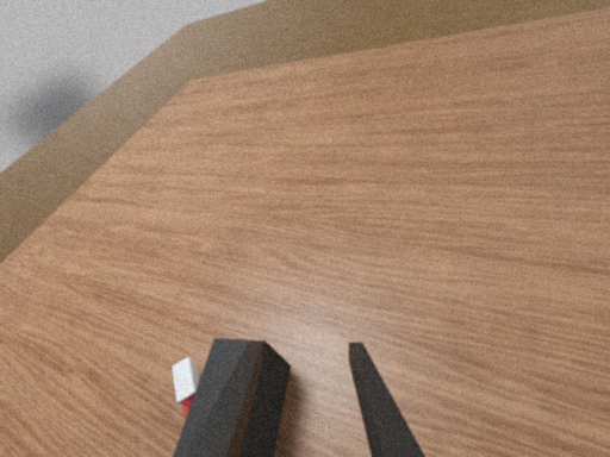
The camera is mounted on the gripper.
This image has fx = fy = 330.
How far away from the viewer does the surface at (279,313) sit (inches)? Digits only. 12.5
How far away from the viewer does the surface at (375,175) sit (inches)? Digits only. 15.6
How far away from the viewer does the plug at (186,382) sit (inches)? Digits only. 11.3
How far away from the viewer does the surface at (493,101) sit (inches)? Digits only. 16.2
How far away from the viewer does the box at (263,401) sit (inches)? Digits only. 9.2
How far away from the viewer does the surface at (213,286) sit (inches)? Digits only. 14.6
